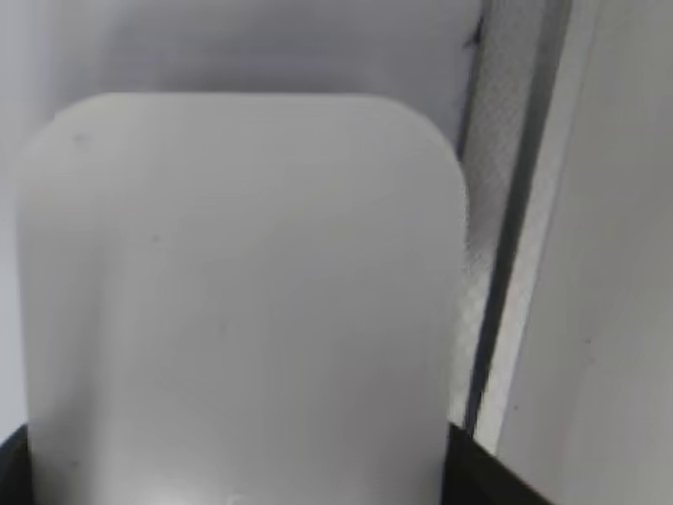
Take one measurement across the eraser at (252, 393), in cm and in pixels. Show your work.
Physical size: about 5.8 cm
Edge pixels: (28, 393), (447, 393)
Size in pixels = 447 - 28 = 419 px
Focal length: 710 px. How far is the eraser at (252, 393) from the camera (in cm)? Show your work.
Distance from the camera = focal length * physical size / size in pixels = 710 * 5.8 / 419 = 9.8 cm
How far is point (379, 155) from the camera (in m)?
0.089
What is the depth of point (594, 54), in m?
0.129
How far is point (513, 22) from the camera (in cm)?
12.3
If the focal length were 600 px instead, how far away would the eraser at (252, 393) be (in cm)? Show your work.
Distance from the camera = focal length * physical size / size in pixels = 600 * 5.8 / 419 = 8.3 cm
